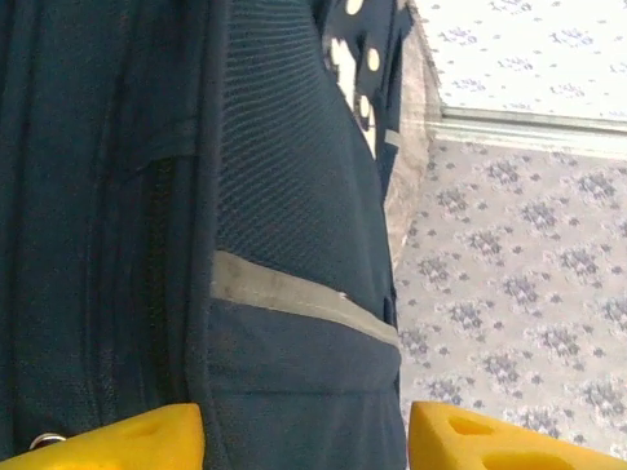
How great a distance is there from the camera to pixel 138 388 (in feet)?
0.359

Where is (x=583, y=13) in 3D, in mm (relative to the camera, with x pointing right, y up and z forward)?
(284, 233, 541)

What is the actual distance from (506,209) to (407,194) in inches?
7.19

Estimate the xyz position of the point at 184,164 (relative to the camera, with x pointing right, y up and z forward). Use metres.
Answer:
(-0.027, 0.015, 0.104)

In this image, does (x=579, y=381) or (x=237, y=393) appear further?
(x=579, y=381)

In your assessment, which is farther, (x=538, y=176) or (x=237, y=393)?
(x=538, y=176)

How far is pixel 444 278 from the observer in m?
0.767

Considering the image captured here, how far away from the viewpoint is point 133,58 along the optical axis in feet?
0.384

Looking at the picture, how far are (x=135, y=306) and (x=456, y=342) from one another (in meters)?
0.685

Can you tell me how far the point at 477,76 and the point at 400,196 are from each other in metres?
0.215

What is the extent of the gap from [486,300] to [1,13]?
721mm

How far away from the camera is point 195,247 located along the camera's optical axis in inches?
4.01

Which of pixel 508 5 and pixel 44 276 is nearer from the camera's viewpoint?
pixel 44 276

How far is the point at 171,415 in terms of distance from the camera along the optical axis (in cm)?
8.2

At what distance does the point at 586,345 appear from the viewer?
675 millimetres

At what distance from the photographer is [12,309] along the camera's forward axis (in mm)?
108

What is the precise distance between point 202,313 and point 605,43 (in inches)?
24.72

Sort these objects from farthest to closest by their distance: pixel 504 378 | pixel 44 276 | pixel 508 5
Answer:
pixel 504 378 → pixel 508 5 → pixel 44 276

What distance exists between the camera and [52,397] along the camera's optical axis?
0.113 metres

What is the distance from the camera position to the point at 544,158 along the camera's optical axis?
768mm

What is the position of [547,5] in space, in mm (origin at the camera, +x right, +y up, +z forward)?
(248, 243, 545)

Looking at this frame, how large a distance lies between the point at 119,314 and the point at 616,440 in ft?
2.330

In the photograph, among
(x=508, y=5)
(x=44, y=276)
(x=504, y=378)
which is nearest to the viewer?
(x=44, y=276)
